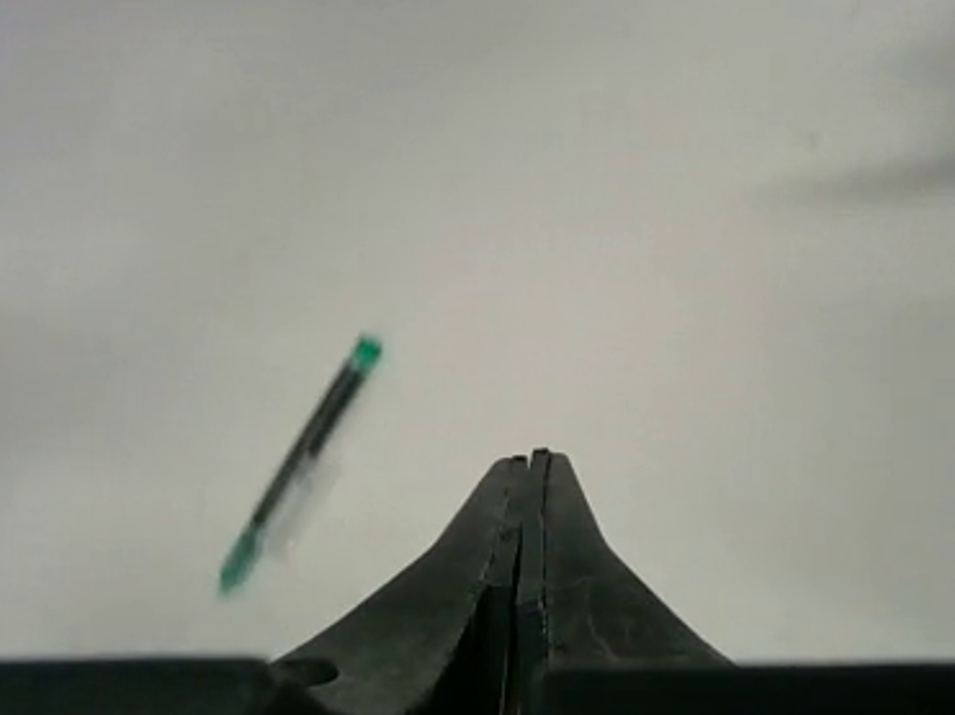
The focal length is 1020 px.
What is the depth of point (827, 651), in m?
0.264
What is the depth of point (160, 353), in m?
0.484
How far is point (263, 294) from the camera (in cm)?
44.9
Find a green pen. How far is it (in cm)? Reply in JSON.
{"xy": [299, 464], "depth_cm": 40.3}
